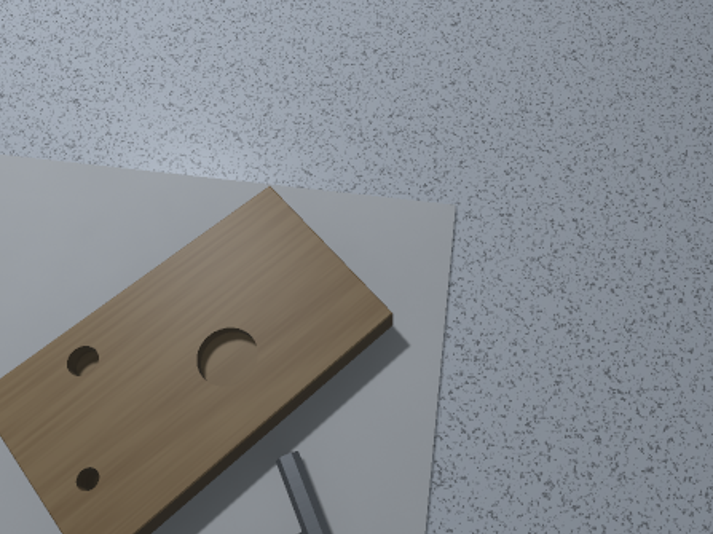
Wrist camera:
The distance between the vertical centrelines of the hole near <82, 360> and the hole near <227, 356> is 49 mm.
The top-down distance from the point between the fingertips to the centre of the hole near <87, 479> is 98 mm.
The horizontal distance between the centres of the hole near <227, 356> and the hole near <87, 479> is 56 mm.
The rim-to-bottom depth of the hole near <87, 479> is 12 mm.
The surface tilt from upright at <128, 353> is 90°.
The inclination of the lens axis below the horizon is 65°.
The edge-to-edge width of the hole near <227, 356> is 21 mm.
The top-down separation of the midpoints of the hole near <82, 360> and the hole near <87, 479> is 39 mm.
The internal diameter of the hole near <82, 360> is 11 mm.
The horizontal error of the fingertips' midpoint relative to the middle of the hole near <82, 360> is 123 mm.
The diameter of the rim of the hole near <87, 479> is 7 mm.
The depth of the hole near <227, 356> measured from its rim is 5 mm.
